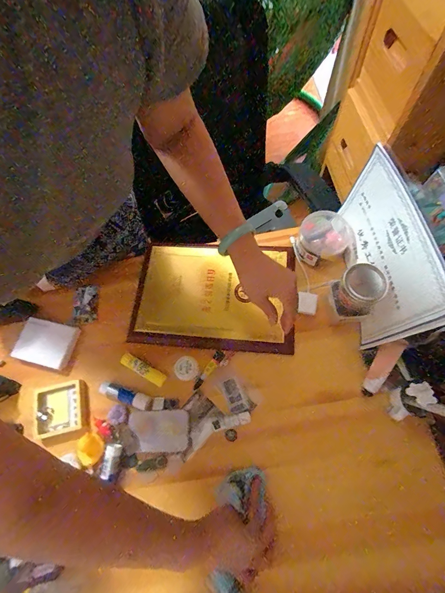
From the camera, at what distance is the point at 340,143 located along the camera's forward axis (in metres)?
0.65

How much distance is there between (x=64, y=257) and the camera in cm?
52.8

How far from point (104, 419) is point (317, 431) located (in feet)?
1.27

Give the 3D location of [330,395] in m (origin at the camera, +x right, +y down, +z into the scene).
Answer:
(0.201, 0.184, 0.530)

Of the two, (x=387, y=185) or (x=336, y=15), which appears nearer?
(x=387, y=185)

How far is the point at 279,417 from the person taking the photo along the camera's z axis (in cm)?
52.1

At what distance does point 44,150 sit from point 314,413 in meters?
0.60

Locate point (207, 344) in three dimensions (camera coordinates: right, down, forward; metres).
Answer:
(-0.030, 0.095, 0.562)

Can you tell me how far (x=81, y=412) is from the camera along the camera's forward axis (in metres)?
0.53

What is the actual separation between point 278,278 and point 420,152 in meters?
0.41

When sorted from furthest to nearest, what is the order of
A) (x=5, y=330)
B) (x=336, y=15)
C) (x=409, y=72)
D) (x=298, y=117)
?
(x=298, y=117), (x=336, y=15), (x=5, y=330), (x=409, y=72)

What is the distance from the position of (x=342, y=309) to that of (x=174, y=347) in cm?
32.7

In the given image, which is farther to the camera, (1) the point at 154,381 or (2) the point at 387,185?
(1) the point at 154,381

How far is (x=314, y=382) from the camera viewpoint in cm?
54.2

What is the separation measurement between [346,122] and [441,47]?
0.25 m

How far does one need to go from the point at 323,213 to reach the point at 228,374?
380 mm

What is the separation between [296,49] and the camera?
951 mm

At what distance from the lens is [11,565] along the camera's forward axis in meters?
0.42

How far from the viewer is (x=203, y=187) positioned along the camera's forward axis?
1.396ft

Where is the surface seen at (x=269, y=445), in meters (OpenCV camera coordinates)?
(0.082, 0.262, 0.503)

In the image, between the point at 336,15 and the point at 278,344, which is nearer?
the point at 278,344

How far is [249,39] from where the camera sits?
77.8cm

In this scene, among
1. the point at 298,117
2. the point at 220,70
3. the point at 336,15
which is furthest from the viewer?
the point at 298,117
